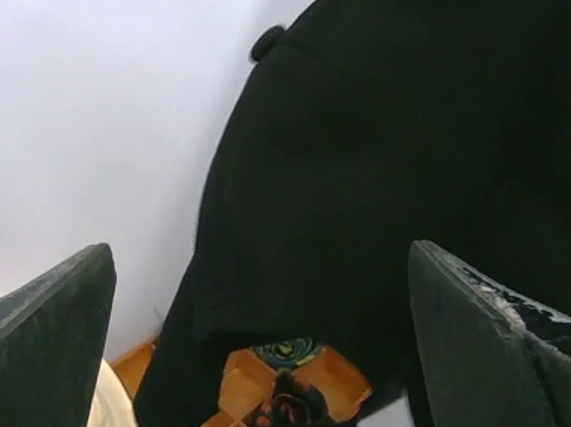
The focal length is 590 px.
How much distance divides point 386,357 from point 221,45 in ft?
1.80

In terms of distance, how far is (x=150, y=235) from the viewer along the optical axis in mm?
707

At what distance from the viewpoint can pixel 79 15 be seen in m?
0.51

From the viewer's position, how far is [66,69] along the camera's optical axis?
529mm

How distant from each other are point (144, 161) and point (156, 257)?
0.14m

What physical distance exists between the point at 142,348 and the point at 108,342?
0.177 feet

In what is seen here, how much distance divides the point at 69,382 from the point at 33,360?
0.061 feet

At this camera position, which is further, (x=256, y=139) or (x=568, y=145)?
(x=256, y=139)

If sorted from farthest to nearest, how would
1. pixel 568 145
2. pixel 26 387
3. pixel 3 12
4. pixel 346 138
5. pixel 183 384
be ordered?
pixel 3 12
pixel 183 384
pixel 346 138
pixel 568 145
pixel 26 387

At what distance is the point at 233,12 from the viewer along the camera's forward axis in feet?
2.12

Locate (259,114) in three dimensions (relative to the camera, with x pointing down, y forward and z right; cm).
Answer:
(-3.1, 18.0, -0.8)

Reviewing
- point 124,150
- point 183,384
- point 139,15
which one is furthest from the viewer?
point 124,150

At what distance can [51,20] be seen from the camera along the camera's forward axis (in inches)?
19.57

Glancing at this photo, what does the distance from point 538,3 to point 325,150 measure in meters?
0.07

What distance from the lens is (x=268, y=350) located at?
792 mm

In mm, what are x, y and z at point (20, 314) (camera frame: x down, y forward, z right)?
(17, 96, -44)

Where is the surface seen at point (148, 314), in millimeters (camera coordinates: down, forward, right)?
(132, 770, -180)

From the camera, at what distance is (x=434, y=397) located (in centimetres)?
12.6

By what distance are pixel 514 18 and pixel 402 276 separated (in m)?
0.08

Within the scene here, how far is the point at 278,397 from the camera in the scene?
715 mm

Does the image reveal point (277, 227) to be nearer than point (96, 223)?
Yes

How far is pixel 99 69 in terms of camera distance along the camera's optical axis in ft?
1.81

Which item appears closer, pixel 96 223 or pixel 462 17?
pixel 462 17
